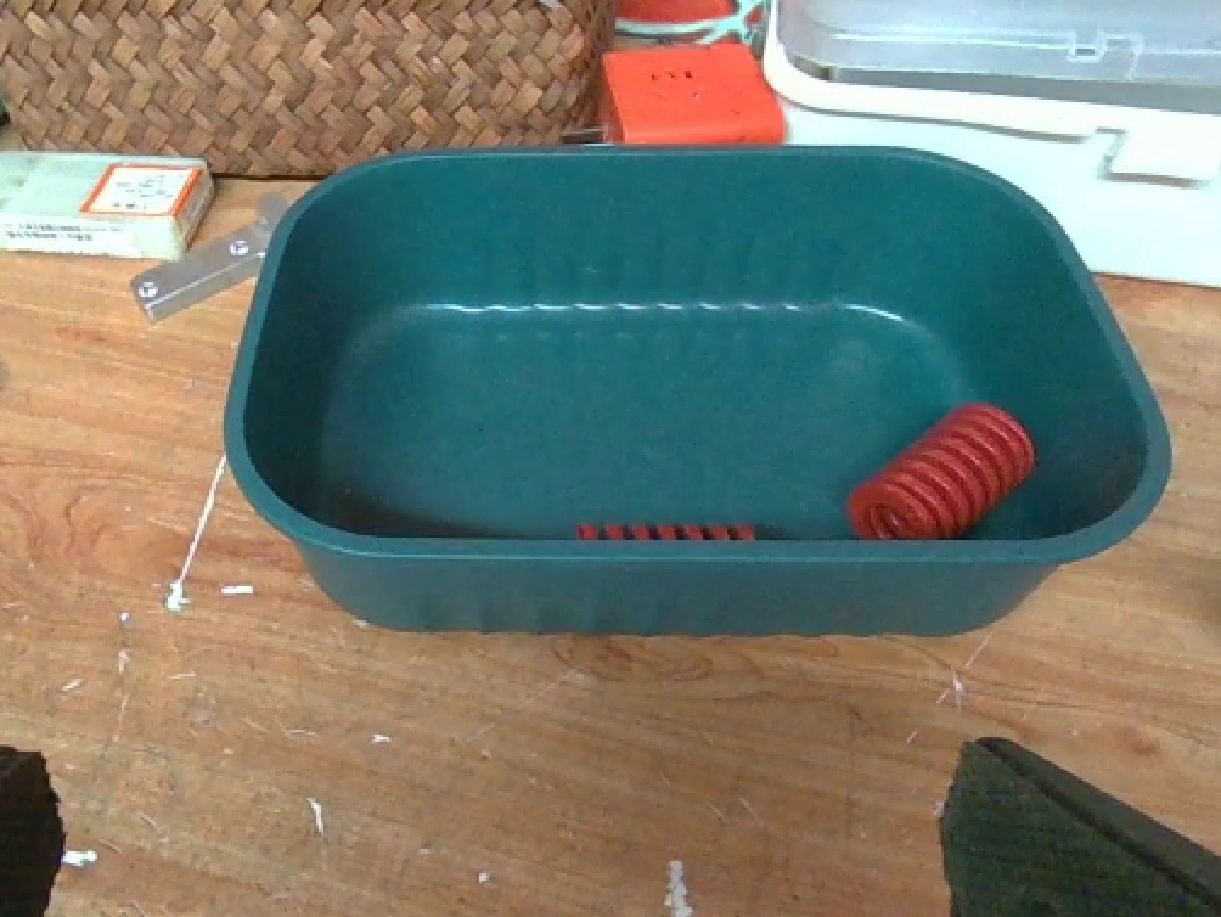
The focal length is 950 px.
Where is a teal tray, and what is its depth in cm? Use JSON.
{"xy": [696, 577], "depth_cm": 22.6}
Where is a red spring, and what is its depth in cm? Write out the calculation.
Pixel: (942, 475)
Endpoints: (910, 446), (974, 525)
Span in the image = sqrt((974 - 910)**2 + (525 - 446)**2) = 102 px
True span ~ 2.9 cm
Depth = focal length * true span / span in the image = 950 * 2.9 / 102 = 27.0 cm
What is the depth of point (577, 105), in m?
0.371
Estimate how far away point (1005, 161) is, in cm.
33.3
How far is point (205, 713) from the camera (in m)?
0.268
